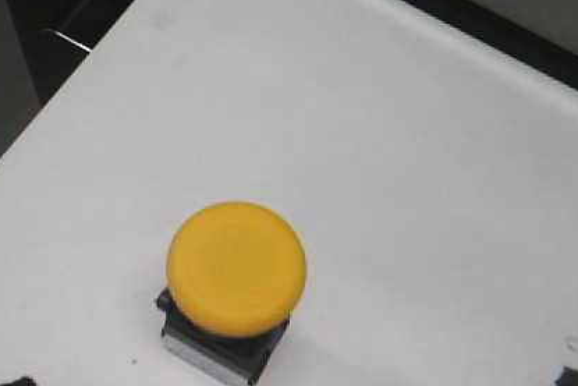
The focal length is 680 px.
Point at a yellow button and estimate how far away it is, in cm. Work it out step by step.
Position in the image: (236, 259)
Endpoints: (167, 269), (305, 269)
Size in the image = 305 - 167 = 138 px
Actual size ≈ 3.7 cm
Depth = focal length · actual size / size in the image = 680 · 3.7 / 138 = 18.2 cm
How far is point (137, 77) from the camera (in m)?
0.288
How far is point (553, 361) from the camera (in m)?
0.268
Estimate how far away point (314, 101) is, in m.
0.297
